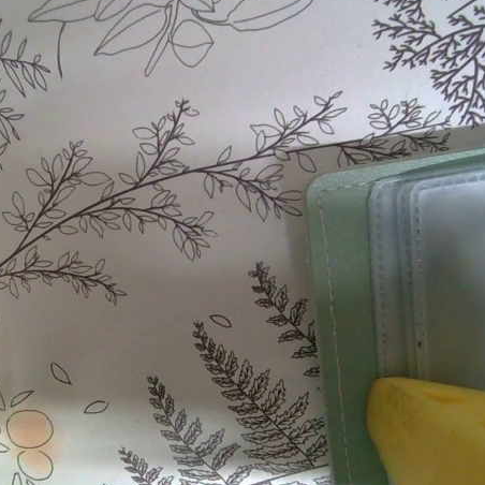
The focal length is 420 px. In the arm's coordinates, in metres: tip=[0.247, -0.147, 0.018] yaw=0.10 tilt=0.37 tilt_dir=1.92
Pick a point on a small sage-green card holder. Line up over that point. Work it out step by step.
Small sage-green card holder: pixel (420, 254)
Going straight down, the gripper lands at: (196, 381)
Error right in the picture: about 0.046 m
Error up in the picture: about 0.032 m
Picture right, in the arm's axes = (cos(yaw), sin(yaw)) = (cos(0.10), sin(0.10)) = (0.995, 0.100)
Picture up, in the arm's axes = (-sin(yaw), cos(yaw)) = (-0.100, 0.995)
Move = error right * picture right + error up * picture up = 0.046 * (0.995, 0.100) + 0.032 * (-0.100, 0.995) = (0.043, 0.036) m
New position = tip + move = (0.247, -0.147) + (0.043, 0.036) = (0.290, -0.111) m
Length of the move = sqrt(0.043^2 + 0.036^2) = 0.056 m
Already lined up (within 0.02 m)? 0.056 >= 0.02, so no
